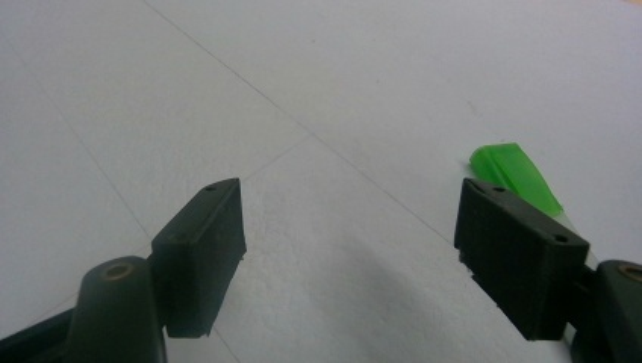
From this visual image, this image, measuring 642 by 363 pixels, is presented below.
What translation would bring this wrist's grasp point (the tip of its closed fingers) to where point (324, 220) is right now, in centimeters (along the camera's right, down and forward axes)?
(-0.7, 0.9, 3.7)

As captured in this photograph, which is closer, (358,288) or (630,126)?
(358,288)

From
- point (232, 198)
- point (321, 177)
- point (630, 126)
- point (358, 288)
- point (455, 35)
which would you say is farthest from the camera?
point (455, 35)

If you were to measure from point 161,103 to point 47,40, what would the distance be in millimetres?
111

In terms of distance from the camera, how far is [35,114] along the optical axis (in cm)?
18.2

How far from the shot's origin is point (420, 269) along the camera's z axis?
0.450 ft

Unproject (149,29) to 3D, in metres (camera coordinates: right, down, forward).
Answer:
(-0.121, -0.109, 0.231)

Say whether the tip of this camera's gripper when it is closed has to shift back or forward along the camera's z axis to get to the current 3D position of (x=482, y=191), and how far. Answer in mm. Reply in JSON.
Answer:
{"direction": "back", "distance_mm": 23}

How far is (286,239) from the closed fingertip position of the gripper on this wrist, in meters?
0.042

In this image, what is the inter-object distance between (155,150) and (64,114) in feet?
0.208

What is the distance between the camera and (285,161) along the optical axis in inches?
6.61

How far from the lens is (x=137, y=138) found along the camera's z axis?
17.4 cm

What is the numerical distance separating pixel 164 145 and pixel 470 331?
0.165 meters

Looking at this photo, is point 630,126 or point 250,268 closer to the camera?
point 250,268

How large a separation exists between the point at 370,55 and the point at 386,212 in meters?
0.121

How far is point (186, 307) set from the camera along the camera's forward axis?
6.9cm

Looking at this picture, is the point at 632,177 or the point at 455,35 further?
the point at 455,35

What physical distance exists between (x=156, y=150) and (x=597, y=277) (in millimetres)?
178

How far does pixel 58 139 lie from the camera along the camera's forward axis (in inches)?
6.79

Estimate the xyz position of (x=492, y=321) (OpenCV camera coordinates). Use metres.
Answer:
(0.067, 0.054, 0.126)

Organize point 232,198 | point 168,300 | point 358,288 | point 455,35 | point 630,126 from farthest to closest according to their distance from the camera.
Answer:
1. point 455,35
2. point 630,126
3. point 358,288
4. point 232,198
5. point 168,300

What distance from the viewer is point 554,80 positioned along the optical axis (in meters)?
0.212

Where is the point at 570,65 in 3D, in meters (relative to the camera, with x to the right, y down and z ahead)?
(0.171, -0.080, 0.222)

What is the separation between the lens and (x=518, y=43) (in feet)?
0.773

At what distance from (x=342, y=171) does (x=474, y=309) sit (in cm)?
8.3

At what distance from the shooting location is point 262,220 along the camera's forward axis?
0.148 m

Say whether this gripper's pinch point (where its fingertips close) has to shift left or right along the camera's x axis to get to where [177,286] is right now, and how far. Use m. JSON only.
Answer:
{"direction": "left", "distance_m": 0.039}
